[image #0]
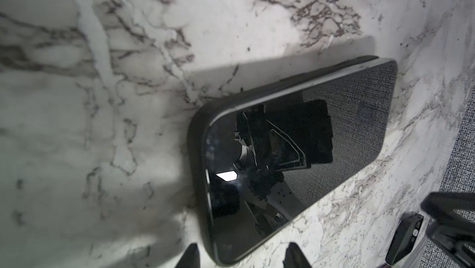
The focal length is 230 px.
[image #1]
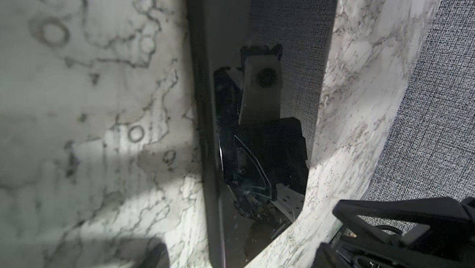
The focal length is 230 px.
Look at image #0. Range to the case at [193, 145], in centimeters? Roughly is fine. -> 8
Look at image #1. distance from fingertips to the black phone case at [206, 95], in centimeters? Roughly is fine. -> 6
